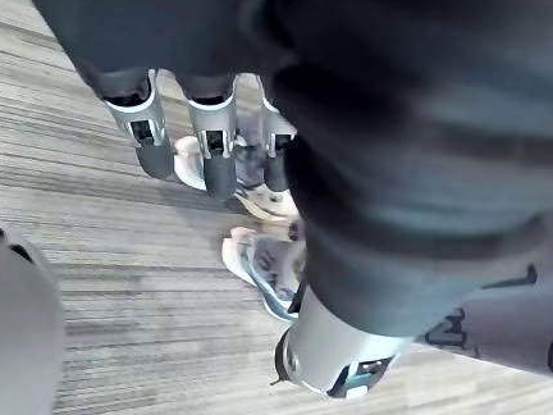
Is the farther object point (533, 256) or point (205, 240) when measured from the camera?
point (205, 240)

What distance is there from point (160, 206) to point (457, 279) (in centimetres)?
57.9

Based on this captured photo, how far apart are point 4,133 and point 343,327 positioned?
1.889 feet

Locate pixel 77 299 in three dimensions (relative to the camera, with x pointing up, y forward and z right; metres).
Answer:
(-0.135, 0.556, -0.293)

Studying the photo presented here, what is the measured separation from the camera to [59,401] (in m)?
0.53

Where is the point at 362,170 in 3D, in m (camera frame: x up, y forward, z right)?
(0.007, 0.082, 0.018)

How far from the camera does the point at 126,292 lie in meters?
0.59

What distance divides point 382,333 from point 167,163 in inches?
5.01

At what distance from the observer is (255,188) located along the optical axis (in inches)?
27.41

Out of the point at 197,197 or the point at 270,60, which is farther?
the point at 197,197

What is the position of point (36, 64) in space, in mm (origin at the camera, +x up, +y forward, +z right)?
(201, 570, -343)

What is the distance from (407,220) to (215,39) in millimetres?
58

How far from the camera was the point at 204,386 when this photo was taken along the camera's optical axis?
2.117ft

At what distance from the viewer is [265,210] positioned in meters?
0.71

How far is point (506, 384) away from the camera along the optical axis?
110.4 cm

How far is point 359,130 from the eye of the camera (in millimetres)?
77

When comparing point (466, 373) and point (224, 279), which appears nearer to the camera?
point (224, 279)

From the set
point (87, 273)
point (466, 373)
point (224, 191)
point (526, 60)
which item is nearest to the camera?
point (526, 60)

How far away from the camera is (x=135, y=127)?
160 millimetres

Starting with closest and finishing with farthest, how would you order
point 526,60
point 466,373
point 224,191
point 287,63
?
1. point 526,60
2. point 287,63
3. point 224,191
4. point 466,373

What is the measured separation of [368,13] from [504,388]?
134.0 cm

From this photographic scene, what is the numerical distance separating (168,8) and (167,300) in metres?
0.60

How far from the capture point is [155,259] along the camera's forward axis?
0.62 meters
